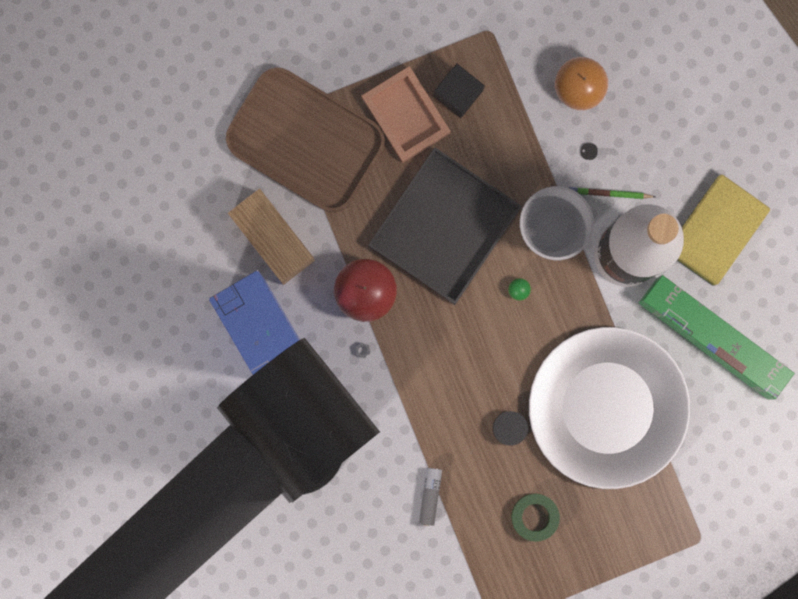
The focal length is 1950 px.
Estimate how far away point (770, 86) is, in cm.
229.5
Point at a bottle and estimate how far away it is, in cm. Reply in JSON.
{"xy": [639, 246], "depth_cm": 205.1}
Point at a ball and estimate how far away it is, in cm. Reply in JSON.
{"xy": [519, 289], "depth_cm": 224.9}
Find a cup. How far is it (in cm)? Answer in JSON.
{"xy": [556, 223], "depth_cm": 227.7}
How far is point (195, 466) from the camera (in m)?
1.49
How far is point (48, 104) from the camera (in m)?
2.29
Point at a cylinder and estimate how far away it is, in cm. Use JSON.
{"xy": [510, 428], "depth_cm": 224.3}
